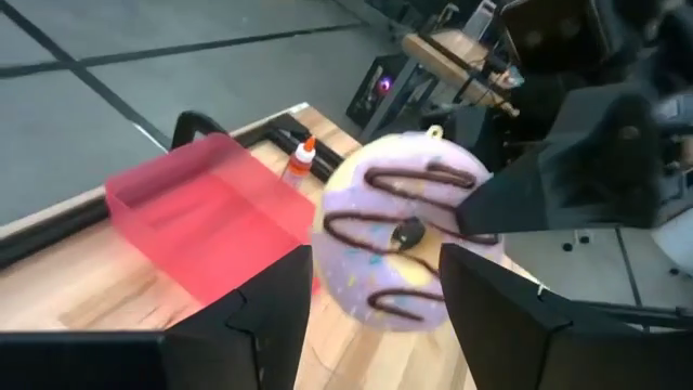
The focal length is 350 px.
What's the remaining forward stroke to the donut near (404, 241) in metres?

about 0.033 m

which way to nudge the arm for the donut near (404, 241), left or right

right

